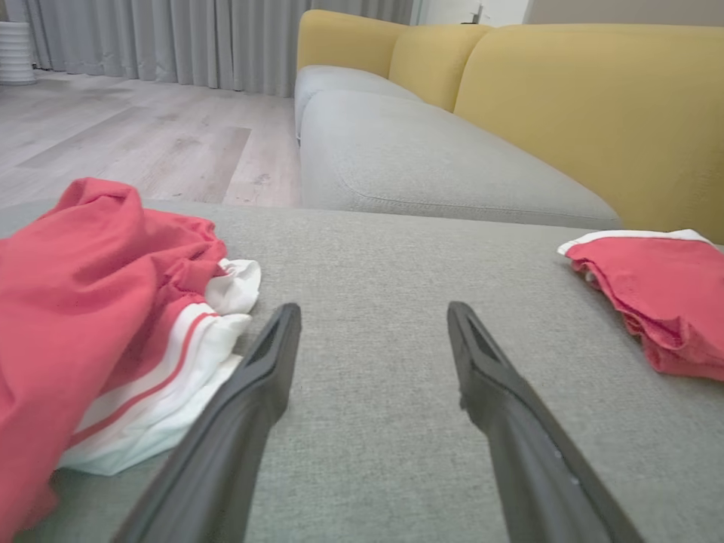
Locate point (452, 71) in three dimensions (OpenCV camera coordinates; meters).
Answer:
(0.382, -0.837, 1.549)

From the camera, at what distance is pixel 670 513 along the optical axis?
0.144 metres

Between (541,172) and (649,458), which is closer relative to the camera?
(649,458)

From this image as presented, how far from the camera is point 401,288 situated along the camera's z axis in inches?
10.10

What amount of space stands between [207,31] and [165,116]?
1.358 metres

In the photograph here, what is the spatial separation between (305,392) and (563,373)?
0.478 ft

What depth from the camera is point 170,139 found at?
5.818 ft

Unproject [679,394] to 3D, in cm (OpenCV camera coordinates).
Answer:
(18.4, 7.2, 19.9)

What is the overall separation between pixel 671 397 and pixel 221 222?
0.345 m

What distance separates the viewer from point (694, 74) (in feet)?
1.998

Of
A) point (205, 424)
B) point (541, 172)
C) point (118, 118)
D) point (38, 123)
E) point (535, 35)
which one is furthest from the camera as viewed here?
point (118, 118)

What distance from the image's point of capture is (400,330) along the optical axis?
21.8 centimetres

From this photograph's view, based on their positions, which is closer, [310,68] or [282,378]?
[282,378]

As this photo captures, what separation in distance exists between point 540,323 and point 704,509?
122 mm

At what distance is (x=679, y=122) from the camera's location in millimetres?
625

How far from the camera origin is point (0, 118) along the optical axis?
173.8cm

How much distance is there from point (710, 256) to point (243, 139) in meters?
2.032

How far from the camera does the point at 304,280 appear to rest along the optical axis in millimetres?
252

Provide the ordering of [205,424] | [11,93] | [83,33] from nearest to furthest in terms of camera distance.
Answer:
[205,424], [11,93], [83,33]

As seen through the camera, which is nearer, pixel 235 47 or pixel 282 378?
pixel 282 378

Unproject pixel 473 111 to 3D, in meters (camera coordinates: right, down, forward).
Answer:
(0.419, -0.593, 1.375)

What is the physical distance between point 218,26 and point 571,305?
3.638m

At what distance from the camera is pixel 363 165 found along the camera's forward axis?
634 millimetres
